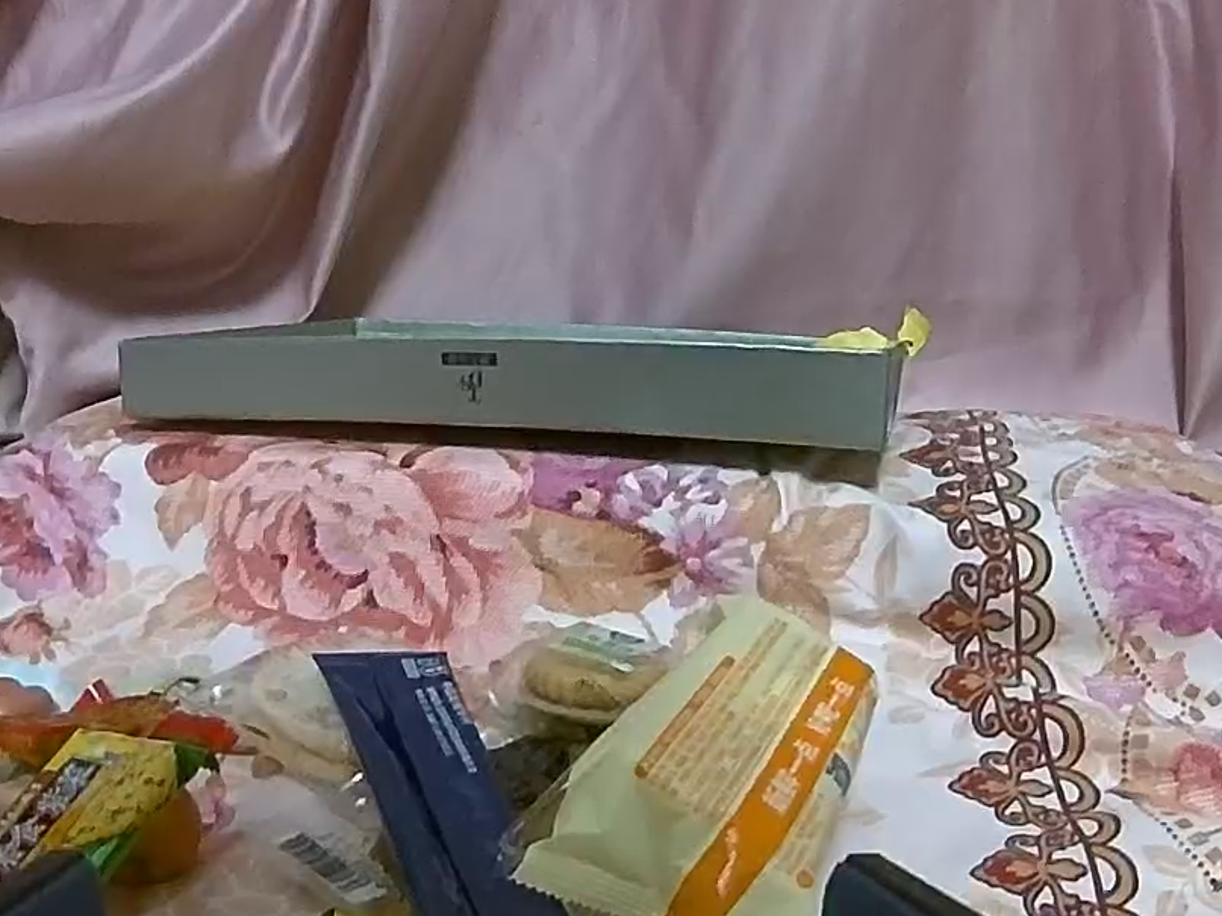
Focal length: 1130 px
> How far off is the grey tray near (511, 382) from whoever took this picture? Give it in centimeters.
43
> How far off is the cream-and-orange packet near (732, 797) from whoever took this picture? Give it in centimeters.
26
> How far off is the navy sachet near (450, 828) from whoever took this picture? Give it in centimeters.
29
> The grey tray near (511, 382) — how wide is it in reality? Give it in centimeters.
4
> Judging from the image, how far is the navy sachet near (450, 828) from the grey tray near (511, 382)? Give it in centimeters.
21
